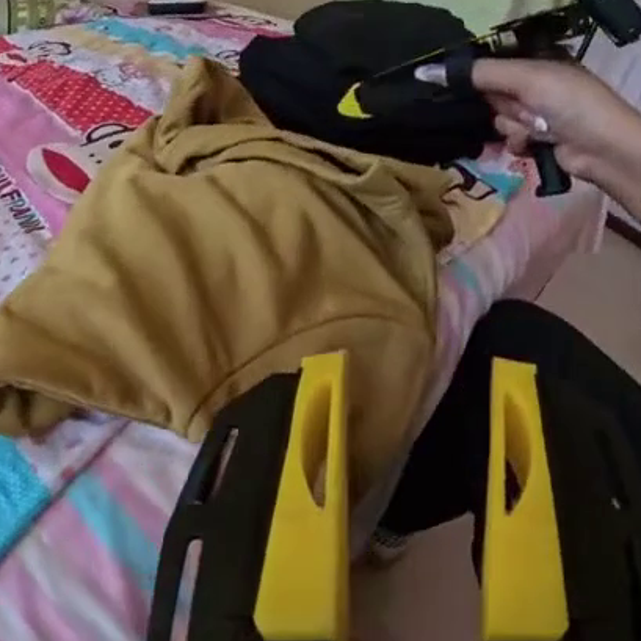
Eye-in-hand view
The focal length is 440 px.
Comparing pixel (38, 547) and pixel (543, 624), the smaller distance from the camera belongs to pixel (543, 624).
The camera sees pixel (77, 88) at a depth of 26.8 in.
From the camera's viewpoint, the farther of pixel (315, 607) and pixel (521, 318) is pixel (521, 318).
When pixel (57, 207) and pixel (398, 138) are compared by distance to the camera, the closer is pixel (57, 207).
